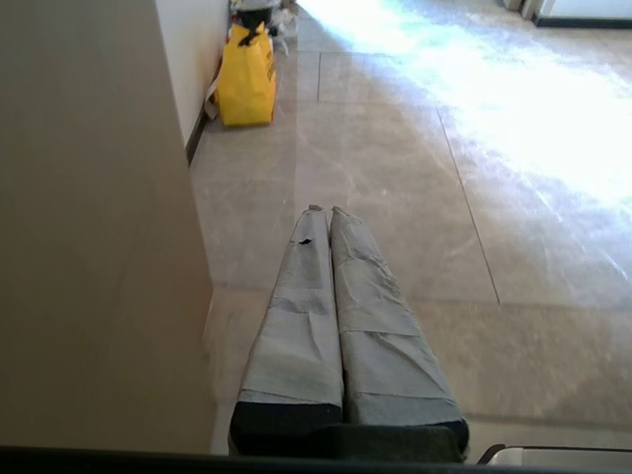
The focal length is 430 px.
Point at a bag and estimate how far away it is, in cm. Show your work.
Location: (247, 73)
Endpoints: (246, 28), (246, 124)
Apparent span = 124 − 28 = 96 px
True span ≈ 29.9 cm
Distance from the camera = focal length × true span / apparent span = 430 × 29.9 / 96 = 133.9 cm
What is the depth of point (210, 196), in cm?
115.9
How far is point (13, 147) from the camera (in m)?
0.21
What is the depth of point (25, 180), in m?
0.23
